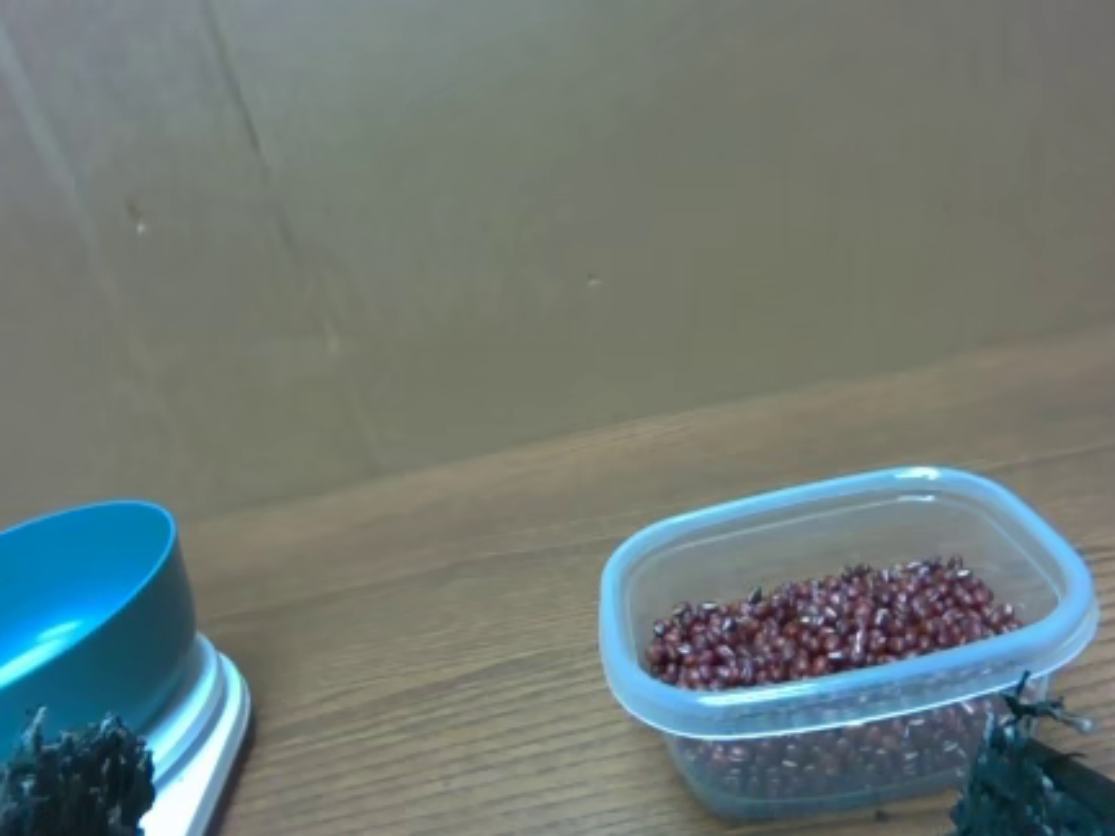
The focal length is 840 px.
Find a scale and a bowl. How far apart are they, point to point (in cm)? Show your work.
Scale: at (200, 723), depth ≈ 36.7 cm
Bowl: at (860, 736), depth ≈ 26.1 cm
Difference across the image ≈ 25.5 cm
Depth difference = 36.7 − 26.1 = 10.6 cm
Total distance = √(difference across the image² + depth difference²) = √(25.5² + 10.6²) = 27.6 cm
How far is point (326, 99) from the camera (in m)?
0.533
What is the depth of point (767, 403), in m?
0.605
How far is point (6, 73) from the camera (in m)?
0.525
